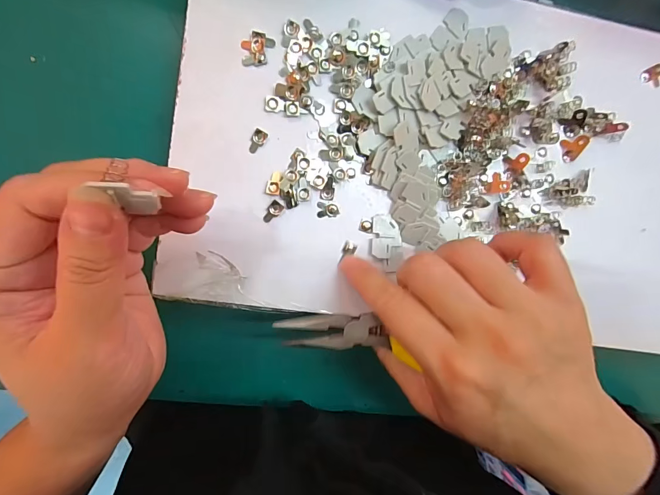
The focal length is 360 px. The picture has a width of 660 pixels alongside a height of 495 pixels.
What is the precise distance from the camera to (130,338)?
0.443ft

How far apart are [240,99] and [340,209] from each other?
0.09 metres

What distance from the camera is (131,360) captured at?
134 mm

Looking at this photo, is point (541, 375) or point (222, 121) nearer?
point (541, 375)

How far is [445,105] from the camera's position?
218 mm

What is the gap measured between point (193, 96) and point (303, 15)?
0.08 m

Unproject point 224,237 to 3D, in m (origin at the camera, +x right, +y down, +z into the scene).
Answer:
(-0.062, -0.006, 0.207)

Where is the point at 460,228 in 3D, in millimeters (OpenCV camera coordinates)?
(81, -13, 236)

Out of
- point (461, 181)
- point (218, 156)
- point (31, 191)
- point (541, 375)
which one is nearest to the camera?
point (31, 191)

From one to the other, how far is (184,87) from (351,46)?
96 millimetres

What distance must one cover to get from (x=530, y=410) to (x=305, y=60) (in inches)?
8.13

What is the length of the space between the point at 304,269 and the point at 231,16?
0.15 meters

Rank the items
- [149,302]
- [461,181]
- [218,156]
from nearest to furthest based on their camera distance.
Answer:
[149,302] < [218,156] < [461,181]

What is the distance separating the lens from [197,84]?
0.20 metres

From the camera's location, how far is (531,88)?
23.6 cm

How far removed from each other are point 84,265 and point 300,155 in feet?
0.43

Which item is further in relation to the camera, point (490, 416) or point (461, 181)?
point (461, 181)

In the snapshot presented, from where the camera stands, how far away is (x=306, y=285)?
0.719 ft

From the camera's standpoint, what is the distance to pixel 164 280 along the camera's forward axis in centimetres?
20.1

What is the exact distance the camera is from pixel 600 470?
0.579 ft

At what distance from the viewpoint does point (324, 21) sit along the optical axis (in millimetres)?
208

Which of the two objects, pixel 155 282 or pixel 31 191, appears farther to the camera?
pixel 155 282

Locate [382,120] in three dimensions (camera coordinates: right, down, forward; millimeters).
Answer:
(30, -74, 214)
